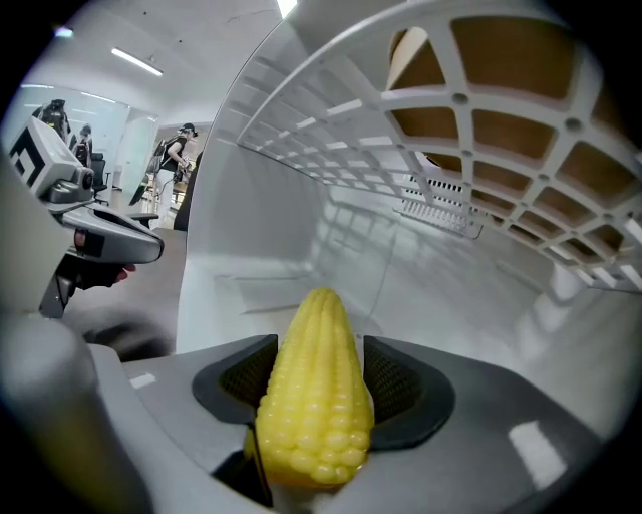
Between the spot at (306, 204) and the spot at (388, 278), the lens is nearest to the spot at (388, 278).
Comparing the spot at (246, 215) and the spot at (410, 291), the more distant object is the spot at (246, 215).
Of the spot at (434, 204) and the spot at (409, 341), the more distant from the viewpoint is the spot at (409, 341).
Measured from the camera, the spot at (320, 156) is 5.1 inches away.
distance from the spot at (246, 215) to the spot at (320, 156) is roughly 5.1 inches
